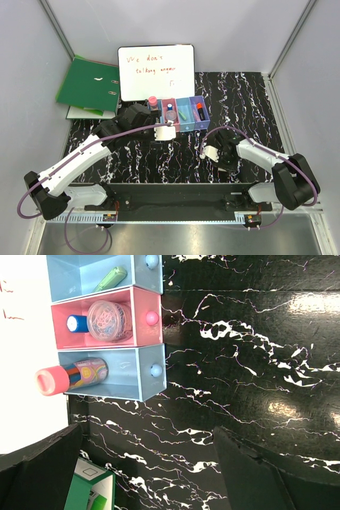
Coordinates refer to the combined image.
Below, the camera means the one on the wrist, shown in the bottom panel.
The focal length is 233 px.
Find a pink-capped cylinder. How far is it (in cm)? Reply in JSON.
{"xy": [72, 375], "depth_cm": 35.9}
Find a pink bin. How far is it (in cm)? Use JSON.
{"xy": [137, 302], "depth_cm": 29.7}
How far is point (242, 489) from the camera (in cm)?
10.6
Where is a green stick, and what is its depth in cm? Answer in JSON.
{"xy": [109, 279], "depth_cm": 35.4}
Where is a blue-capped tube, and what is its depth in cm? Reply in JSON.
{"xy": [77, 323], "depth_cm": 35.9}
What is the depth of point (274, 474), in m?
0.079
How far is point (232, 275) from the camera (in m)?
0.295
